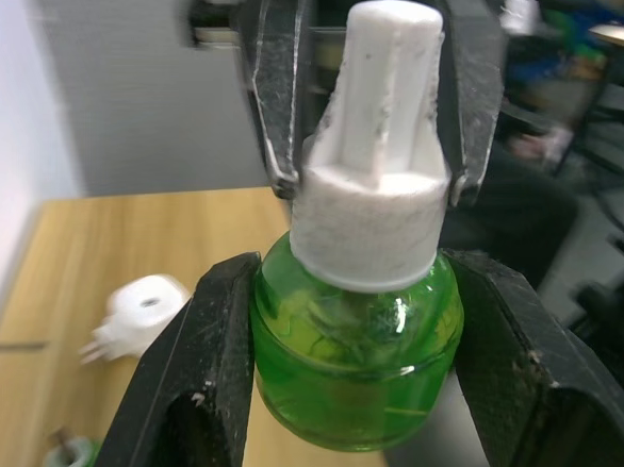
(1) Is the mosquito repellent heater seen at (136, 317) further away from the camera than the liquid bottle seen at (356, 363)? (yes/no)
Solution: Yes.
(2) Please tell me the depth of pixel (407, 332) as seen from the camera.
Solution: About 68 mm.
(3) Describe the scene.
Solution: A black gripper holds a small bottle with a white top and a green, see-through body. Behind it is a light wooden surface with a white object on it, and part of another green and white item shows at the lower left. The background is blurry, with a grey panel and dark objects.
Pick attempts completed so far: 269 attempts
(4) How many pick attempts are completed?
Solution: 269 pick attempts have been completed so far.
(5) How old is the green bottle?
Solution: I can't tell from the photo.
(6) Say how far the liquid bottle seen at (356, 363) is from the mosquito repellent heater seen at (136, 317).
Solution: About 314 mm.
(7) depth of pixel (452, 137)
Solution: About 69 mm.
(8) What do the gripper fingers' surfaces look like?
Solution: They are black with pale scuffs and worn edges.
